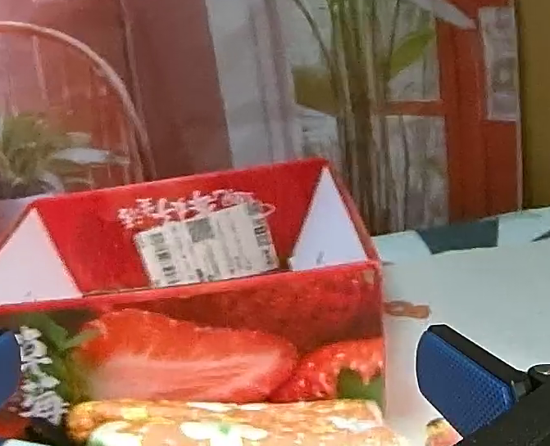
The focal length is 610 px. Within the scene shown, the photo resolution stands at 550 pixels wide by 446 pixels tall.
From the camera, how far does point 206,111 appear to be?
0.815 m

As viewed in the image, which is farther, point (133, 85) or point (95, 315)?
point (133, 85)

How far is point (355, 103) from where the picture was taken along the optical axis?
80.5cm

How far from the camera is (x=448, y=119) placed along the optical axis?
2.656ft

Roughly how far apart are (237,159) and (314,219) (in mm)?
255

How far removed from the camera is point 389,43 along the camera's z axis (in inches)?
30.37

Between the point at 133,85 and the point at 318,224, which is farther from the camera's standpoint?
the point at 133,85

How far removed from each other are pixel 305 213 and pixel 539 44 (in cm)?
39.3

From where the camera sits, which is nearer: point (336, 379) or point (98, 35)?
point (336, 379)

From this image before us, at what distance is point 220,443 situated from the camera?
0.312m

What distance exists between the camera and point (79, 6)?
2.479ft

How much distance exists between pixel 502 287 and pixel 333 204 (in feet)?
0.658

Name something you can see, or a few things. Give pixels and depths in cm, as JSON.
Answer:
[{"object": "orange floral soft roll", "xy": [239, 442], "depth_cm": 31.6}]

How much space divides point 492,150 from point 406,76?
0.535 ft

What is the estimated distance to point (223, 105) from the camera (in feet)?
2.658

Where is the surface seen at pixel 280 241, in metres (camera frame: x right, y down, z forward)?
(0.006, 0.020, 0.652)

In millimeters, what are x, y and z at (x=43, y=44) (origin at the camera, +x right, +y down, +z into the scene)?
(-316, -244, 776)

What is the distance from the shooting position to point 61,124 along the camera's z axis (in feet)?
2.699
